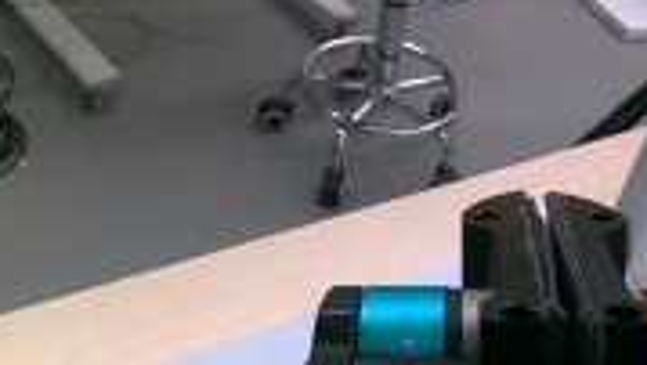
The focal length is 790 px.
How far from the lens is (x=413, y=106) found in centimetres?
166.9

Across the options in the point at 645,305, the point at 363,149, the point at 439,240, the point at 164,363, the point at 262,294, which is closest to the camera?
the point at 645,305

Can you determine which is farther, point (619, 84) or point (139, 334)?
point (619, 84)

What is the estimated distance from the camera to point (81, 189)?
4.754 feet

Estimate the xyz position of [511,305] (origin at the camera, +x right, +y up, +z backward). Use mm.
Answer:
(20, -13, -81)

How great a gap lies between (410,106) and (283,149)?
10.28 inches

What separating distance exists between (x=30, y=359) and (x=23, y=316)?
0.04 m

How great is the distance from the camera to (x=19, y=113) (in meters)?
1.58

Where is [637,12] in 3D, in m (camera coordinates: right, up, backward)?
(0.884, 0.482, -2.119)

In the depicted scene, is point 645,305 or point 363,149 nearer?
point 645,305

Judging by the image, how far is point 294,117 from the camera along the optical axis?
5.423 feet

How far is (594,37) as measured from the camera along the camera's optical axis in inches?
81.24

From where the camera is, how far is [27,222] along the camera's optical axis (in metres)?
1.38

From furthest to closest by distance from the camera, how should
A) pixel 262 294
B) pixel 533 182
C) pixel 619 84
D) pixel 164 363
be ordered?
1. pixel 619 84
2. pixel 533 182
3. pixel 262 294
4. pixel 164 363

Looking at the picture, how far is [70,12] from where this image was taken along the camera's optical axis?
1858 millimetres

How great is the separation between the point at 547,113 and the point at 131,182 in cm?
91.6

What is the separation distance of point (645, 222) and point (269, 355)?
219 millimetres

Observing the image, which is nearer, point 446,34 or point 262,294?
point 262,294

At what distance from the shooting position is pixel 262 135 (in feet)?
5.26

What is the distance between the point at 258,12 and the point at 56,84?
51.1cm

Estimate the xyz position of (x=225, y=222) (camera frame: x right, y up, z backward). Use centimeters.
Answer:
(-16.2, -7.1, -141.6)

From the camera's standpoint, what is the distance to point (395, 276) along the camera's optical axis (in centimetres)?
51.2

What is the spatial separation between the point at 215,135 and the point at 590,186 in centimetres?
108.3
